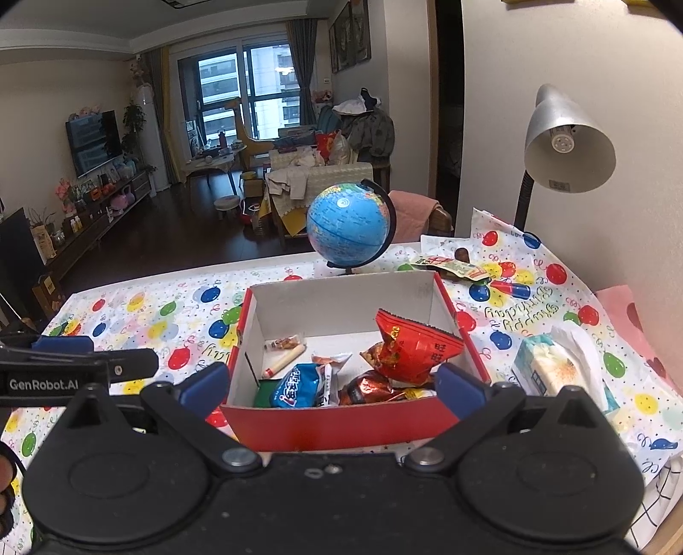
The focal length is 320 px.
the globe real width = 13.2 cm.
the green packet seen at (465, 270) or the tissue pack in front = The tissue pack.
est. distance the tissue pack seen at (544, 363) to the globe seen at (347, 220) = 34.3 cm.
